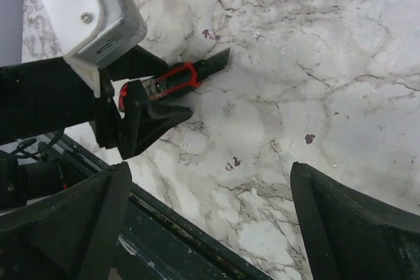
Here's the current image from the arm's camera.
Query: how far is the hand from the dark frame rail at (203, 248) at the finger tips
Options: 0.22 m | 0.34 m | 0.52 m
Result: 0.22 m
